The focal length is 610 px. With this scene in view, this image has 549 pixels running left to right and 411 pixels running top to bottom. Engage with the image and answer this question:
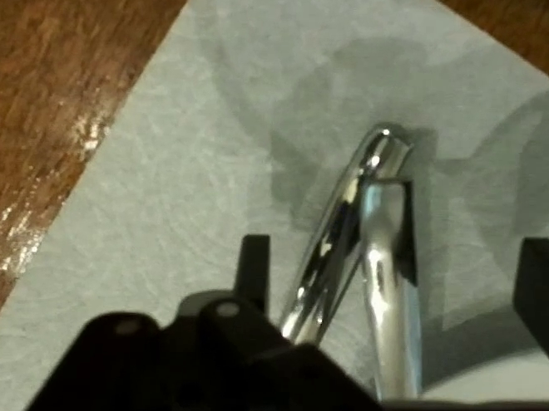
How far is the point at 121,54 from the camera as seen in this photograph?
183 millimetres

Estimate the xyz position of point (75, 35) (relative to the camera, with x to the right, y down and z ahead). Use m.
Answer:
(-0.059, -0.051, 0.182)

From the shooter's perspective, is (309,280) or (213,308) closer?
(213,308)

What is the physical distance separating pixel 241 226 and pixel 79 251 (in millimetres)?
53

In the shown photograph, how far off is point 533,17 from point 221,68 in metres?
0.09

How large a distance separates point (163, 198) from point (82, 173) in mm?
26

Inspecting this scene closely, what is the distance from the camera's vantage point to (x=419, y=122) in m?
0.19

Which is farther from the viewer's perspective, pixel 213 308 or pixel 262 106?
pixel 262 106

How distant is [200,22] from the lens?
181mm

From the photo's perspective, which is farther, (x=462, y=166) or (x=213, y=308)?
(x=462, y=166)

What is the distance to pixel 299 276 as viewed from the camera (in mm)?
196

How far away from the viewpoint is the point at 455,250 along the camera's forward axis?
195mm

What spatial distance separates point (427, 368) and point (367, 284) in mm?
40

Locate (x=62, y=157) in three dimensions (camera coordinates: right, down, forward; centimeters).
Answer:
(-6.6, -1.5, 19.0)

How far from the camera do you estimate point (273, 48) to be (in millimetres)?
182

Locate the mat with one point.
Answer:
(175, 248)

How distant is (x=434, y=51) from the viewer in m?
0.18

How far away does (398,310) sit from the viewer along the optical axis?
0.19m
